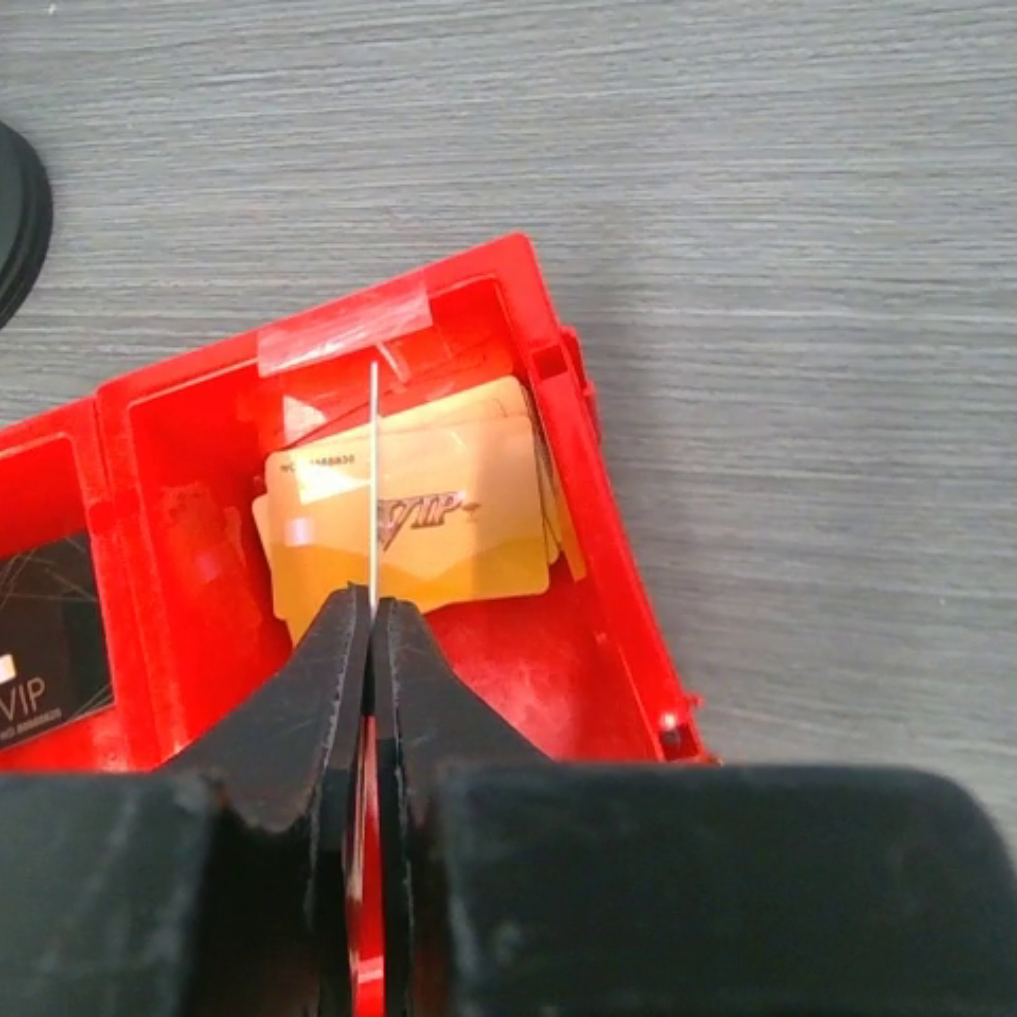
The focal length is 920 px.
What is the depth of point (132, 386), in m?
0.24
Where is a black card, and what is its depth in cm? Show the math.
Pixel: (34, 626)
Endpoints: (20, 554), (54, 724)
Span in the image = √((54 − 20)² + (724 − 554)²) = 173 px
Actual span ≈ 6.1 cm
Distance = focal length × actual span ÷ span in the image = 920 × 6.1 ÷ 173 = 32.4 cm
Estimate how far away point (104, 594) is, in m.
0.23
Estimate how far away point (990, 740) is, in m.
0.24
